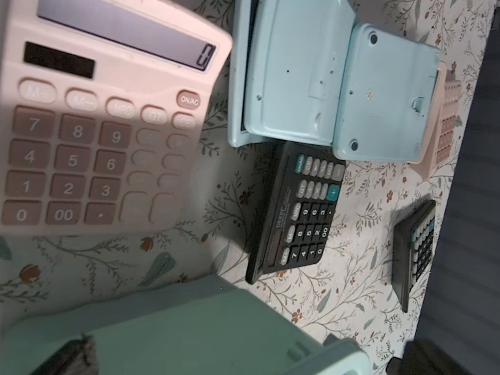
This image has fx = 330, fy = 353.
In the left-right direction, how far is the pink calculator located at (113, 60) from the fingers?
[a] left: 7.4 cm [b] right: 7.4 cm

[a]

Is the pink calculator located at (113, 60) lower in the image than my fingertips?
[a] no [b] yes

[a]

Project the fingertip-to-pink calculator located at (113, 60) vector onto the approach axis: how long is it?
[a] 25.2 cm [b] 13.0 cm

[b]

